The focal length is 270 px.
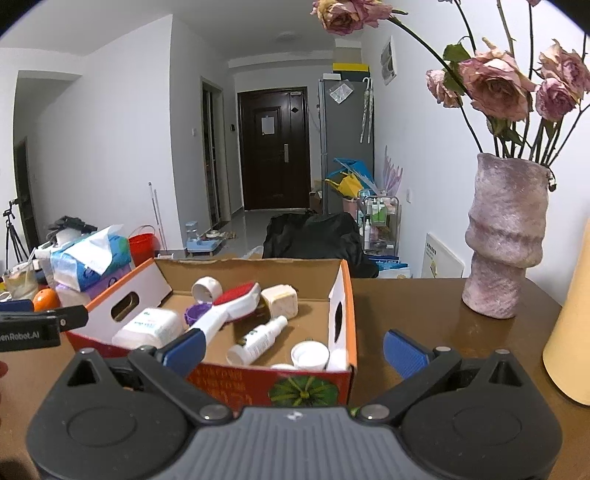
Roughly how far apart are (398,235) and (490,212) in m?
1.624

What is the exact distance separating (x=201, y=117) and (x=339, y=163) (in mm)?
1842

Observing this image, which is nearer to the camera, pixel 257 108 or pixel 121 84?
pixel 121 84

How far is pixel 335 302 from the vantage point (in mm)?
361

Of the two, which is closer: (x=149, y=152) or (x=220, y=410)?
(x=220, y=410)

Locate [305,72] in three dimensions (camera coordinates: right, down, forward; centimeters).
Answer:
(16.2, -316.1, 367.4)

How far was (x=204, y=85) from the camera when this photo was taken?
285.0 cm

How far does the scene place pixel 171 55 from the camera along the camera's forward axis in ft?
6.310

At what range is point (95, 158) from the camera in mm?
2303

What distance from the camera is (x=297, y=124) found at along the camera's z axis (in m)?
4.099

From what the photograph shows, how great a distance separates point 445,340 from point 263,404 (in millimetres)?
247

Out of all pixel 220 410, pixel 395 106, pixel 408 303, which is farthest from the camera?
pixel 395 106

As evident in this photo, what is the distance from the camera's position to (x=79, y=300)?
35.1 centimetres

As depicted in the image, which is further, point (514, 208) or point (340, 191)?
point (340, 191)

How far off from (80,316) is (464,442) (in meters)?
0.257

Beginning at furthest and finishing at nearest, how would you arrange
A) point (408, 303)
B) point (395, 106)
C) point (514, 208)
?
1. point (395, 106)
2. point (408, 303)
3. point (514, 208)

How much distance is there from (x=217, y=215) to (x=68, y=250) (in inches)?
139.78

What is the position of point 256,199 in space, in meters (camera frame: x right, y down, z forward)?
(-0.686, -1.167, 4.653)

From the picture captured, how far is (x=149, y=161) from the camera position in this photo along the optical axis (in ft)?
7.668

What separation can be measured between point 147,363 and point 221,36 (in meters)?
4.026

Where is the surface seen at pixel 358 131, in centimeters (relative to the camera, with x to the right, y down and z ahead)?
(64.5, -139.8, 255.2)

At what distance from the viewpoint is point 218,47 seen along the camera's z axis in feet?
9.467

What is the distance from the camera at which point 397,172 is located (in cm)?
180.7
